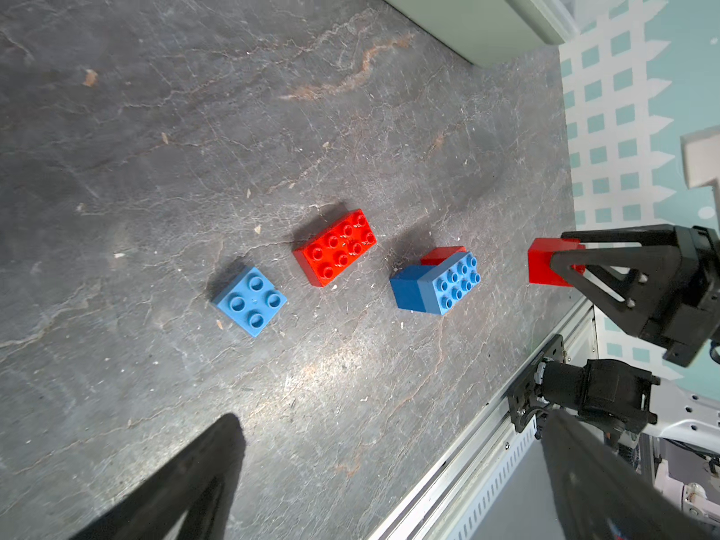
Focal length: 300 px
Q1. What is the depth value of the spot at pixel (104, 129)?
[a] 26cm [b] 12cm [c] 18cm
A1. [c] 18cm

Q2. What is the depth value of the spot at pixel (501, 478)?
[a] 42cm [b] 29cm
A2. [a] 42cm

Q3. What is the depth value of the spot at pixel (624, 359)?
[a] 38cm [b] 112cm [c] 65cm [d] 194cm
A3. [c] 65cm

Q4. What is the depth value of the spot at pixel (96, 174)?
[a] 8cm [b] 18cm
A4. [b] 18cm

Q5. What is the depth value of the spot at pixel (162, 390)?
[a] 29cm [b] 19cm [c] 44cm [d] 13cm
A5. [b] 19cm

Q6. What is the depth value of the spot at pixel (576, 351)?
[a] 59cm [b] 135cm [c] 89cm [d] 39cm
A6. [a] 59cm

Q7. Measure the straight-line distance from the spot at pixel (96, 174) to the spot at pixel (162, 390).
[a] 12cm [b] 51cm [c] 105cm [d] 25cm
A7. [a] 12cm

